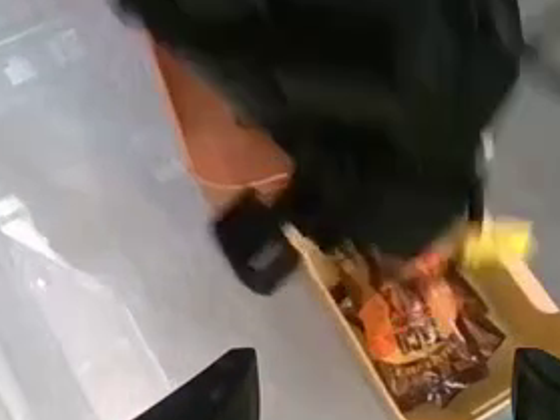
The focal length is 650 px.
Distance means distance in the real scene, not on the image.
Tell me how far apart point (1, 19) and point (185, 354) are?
361mm

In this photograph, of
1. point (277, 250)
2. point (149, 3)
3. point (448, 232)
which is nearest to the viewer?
point (149, 3)

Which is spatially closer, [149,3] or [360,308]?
[149,3]

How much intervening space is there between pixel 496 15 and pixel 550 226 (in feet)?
4.607

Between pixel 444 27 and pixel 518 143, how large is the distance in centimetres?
150.5

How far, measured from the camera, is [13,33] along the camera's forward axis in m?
0.624

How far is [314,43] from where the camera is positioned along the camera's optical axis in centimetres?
21.8

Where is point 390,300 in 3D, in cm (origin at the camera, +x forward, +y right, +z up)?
(48.6, 8.4, -6.9)

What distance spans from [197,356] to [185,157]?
170mm

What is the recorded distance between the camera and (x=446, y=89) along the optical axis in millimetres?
214

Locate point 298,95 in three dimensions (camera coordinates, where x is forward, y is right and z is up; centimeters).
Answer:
(23.2, 0.7, 4.0)

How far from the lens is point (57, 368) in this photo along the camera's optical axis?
0.494 m

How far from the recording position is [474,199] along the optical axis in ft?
0.939

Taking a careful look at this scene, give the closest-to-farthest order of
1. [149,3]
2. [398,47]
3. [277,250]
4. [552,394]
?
1. [552,394]
2. [398,47]
3. [149,3]
4. [277,250]

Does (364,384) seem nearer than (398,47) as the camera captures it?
No

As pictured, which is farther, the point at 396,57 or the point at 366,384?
the point at 366,384

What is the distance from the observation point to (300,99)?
0.764 ft

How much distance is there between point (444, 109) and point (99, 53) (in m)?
0.467

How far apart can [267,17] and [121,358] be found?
0.348 metres

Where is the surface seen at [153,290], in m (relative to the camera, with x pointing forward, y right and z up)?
(0.522, -0.099, -0.064)

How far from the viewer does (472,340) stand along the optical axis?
482 millimetres

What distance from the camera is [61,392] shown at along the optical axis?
48.6 cm

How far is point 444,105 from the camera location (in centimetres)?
21.7
